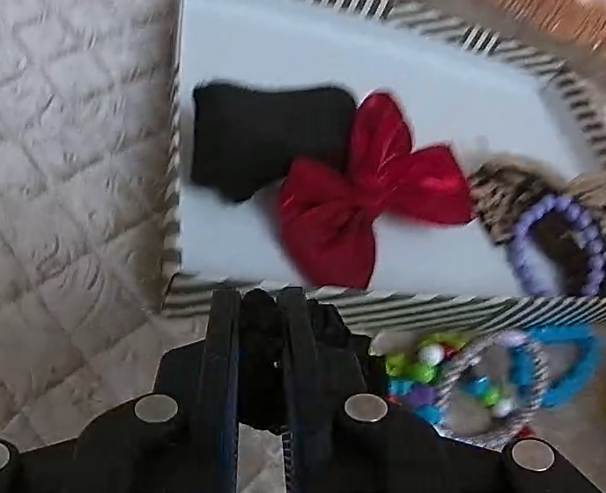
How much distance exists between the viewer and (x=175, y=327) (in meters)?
0.202

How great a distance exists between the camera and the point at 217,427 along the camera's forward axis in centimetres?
7.7

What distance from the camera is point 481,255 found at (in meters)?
0.289

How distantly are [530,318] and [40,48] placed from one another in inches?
11.51

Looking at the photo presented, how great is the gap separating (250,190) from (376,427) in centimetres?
16.9

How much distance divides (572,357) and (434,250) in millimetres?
106

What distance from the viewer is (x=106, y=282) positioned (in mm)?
200

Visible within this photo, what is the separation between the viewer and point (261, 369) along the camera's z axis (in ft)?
0.383

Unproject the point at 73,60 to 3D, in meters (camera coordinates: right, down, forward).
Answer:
(-0.121, -0.097, 0.257)

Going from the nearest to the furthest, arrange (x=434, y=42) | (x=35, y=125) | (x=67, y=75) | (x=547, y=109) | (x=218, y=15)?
(x=35, y=125) < (x=67, y=75) < (x=218, y=15) < (x=434, y=42) < (x=547, y=109)

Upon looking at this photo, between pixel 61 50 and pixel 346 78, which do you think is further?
pixel 346 78

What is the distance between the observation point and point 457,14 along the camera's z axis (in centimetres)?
44.9

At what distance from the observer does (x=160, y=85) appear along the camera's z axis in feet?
0.881

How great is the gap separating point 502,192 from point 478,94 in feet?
0.366

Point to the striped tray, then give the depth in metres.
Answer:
(420, 305), 0.213 metres

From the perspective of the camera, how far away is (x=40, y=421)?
161 mm

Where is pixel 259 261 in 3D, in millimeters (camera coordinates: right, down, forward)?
(-18, 6, 231)

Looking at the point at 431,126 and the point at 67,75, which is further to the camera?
the point at 431,126
